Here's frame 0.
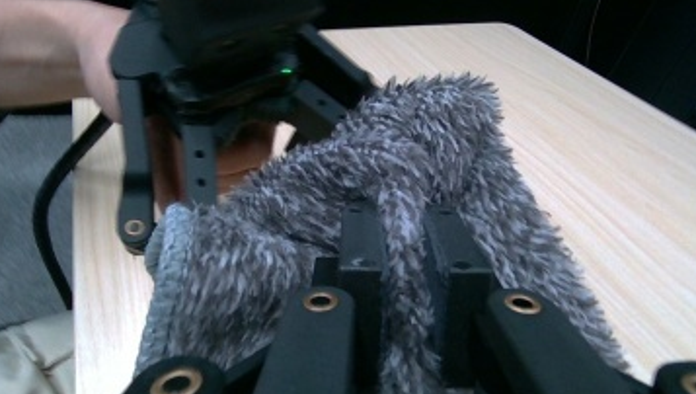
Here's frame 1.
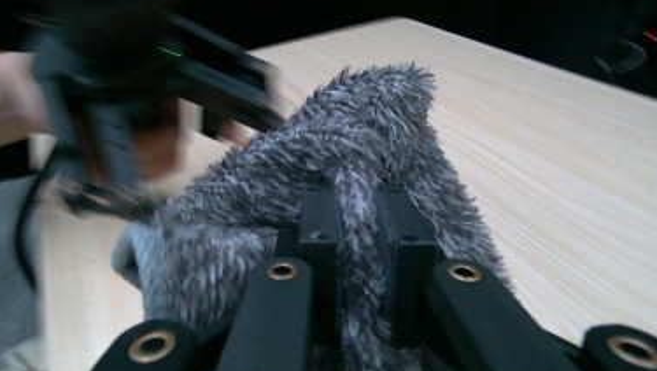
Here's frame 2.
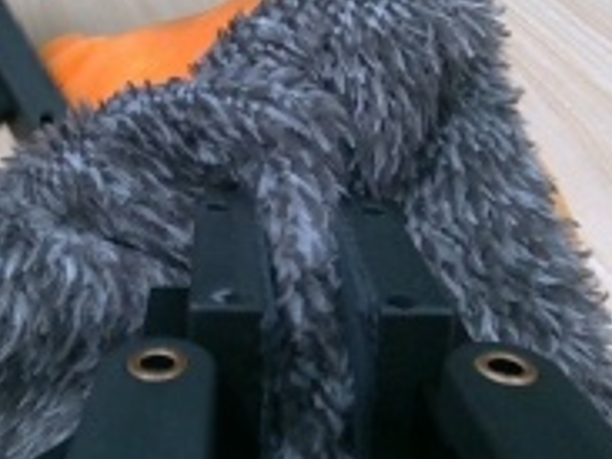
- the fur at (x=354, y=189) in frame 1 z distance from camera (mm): 92
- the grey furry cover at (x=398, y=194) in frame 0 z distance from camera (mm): 91
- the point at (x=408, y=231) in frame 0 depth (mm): 85
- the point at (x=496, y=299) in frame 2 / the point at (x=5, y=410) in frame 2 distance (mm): 64
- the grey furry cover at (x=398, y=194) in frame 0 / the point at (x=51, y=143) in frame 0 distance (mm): 1639
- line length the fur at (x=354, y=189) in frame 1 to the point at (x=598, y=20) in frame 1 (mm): 1690
